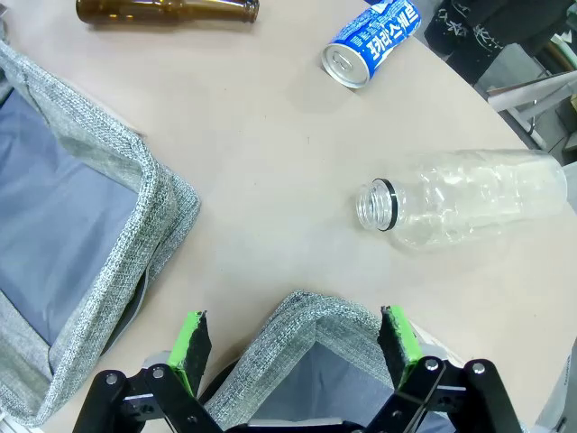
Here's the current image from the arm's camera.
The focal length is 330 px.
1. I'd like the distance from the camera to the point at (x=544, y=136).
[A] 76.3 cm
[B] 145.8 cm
B
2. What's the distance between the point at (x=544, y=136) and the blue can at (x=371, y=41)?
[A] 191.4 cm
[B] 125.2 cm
A
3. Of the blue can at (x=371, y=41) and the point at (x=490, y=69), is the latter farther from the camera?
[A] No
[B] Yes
B
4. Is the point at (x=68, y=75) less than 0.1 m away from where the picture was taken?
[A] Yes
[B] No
B
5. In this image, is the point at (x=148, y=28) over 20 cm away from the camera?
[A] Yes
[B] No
A
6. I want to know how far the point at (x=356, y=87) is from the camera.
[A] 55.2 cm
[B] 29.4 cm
B
